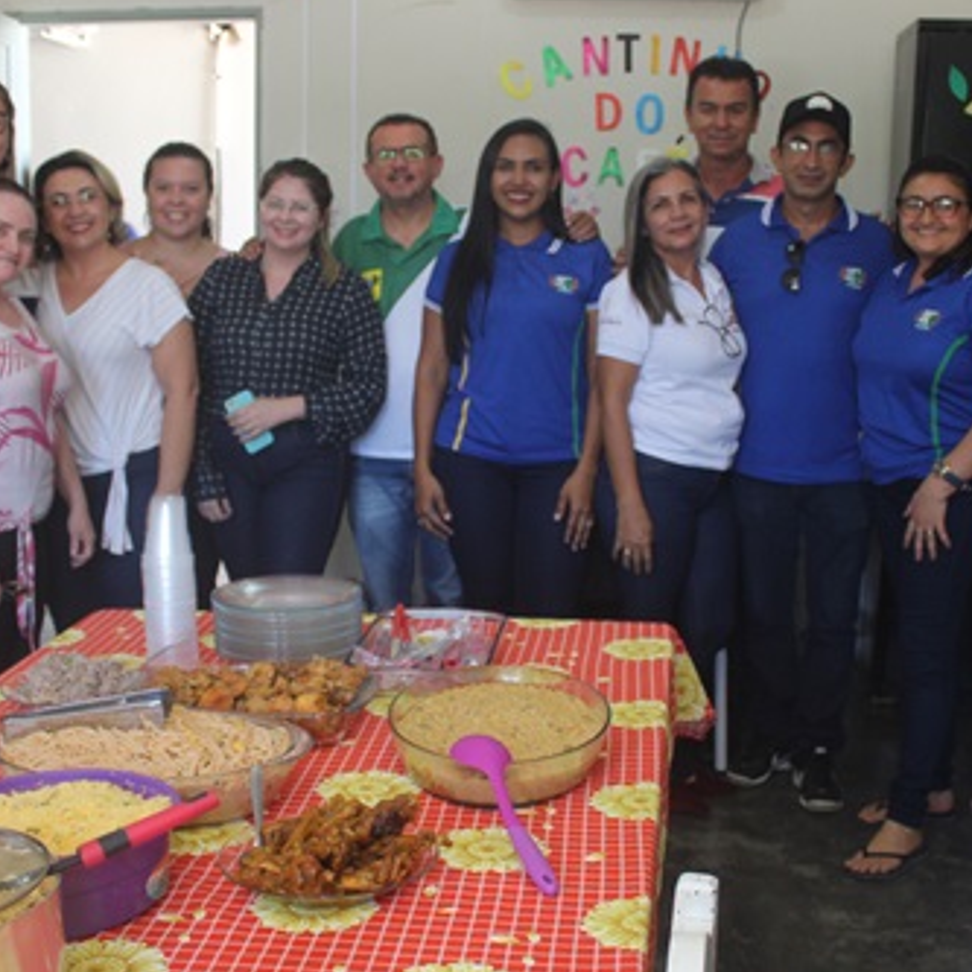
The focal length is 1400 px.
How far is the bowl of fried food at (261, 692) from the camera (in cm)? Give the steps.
Endpoints: (151, 670), (361, 709)
Physical size ≈ 25.3 cm
Size in the image = √((361 − 151)² + (709 − 670)²) = 214 px
Distance = focal length × physical size ÷ size in the image = 1400 × 25.3 ÷ 214 = 165.5 cm
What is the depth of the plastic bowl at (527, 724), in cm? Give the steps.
Endpoints: (388, 722), (611, 722)
Physical size ≈ 24.3 cm
Size in the image = 611 − 388 = 223 px
Distance = focal length × physical size ÷ size in the image = 1400 × 24.3 ÷ 223 = 152.6 cm
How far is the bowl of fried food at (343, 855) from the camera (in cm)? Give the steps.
Endpoints: (232, 857), (433, 857)
Physical size ≈ 17.9 cm
Size in the image = 433 − 232 = 201 px
Distance = focal length × physical size ÷ size in the image = 1400 × 17.9 ÷ 201 = 124.7 cm
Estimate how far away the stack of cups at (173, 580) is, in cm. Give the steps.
Endpoints: (166, 495), (171, 664)
Physical size ≈ 22.0 cm
Size in the image = √((171 − 166)² + (664 − 495)²) = 169 px
Distance = focal length × physical size ÷ size in the image = 1400 × 22.0 ÷ 169 = 182.2 cm
